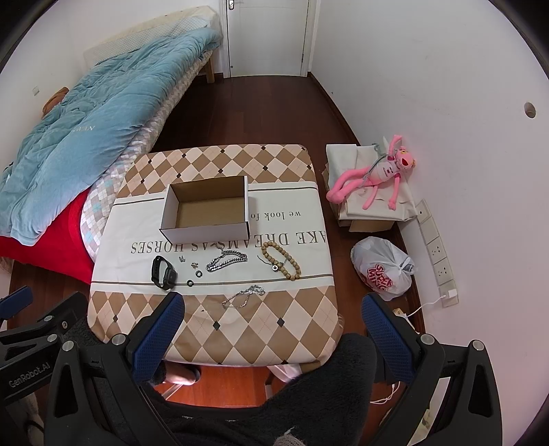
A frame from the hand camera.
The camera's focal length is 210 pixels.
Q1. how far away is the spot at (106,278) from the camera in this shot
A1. 38.3 cm, roughly.

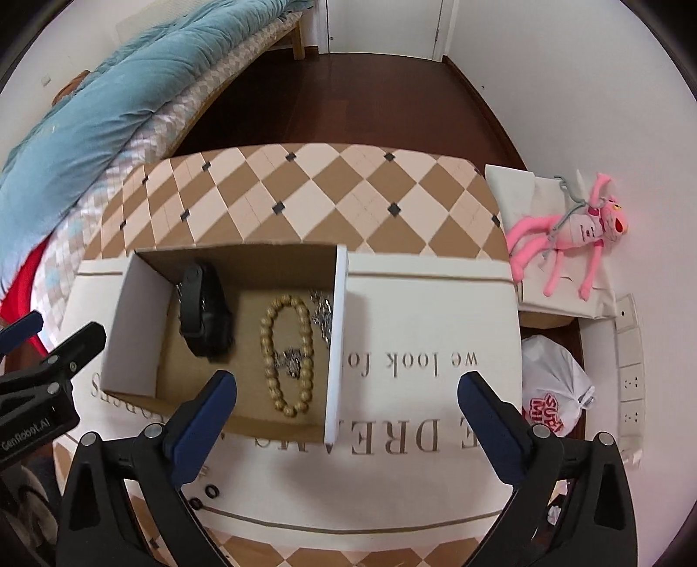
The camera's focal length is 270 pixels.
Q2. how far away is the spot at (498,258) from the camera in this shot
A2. 24.4 cm, roughly.

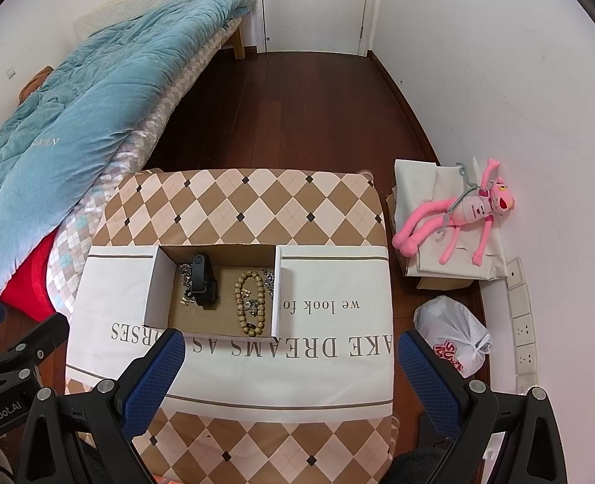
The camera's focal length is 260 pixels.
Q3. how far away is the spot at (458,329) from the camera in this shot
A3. 62.1 cm, roughly.

